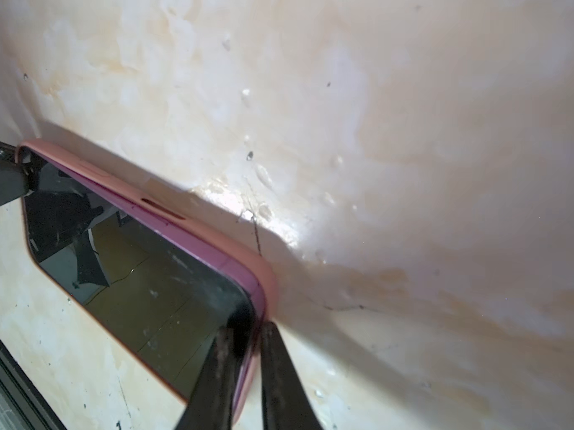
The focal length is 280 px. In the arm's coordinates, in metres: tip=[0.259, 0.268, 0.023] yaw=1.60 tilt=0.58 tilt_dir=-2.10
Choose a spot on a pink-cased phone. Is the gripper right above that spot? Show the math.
Pink-cased phone: pixel (228, 256)
Where the gripper would land: (243, 338)
Offset right in the image ~ -0.008 m
Offset up in the image ~ 0.024 m
Image right, in the arm's axes = (cos(yaw), sin(yaw)) = (cos(1.60), sin(1.60)) = (-0.029, 1.000)
Image up, in the arm's axes = (-sin(yaw), cos(yaw)) = (-1.000, -0.029)
Move = offset right * image right + offset up * image up = -0.008 * (-0.029, 1.000) + 0.024 * (-1.000, -0.029) = (-0.024, -0.009) m
Goal = tip + move = (0.259, 0.268) + (-0.024, -0.009) = (0.235, 0.259) m
Distance to move = sqrt((-0.024)**2 + (-0.009)**2) = 0.026 m
Lined up (within 0.02 m)? 0.026 >= 0.02, so no
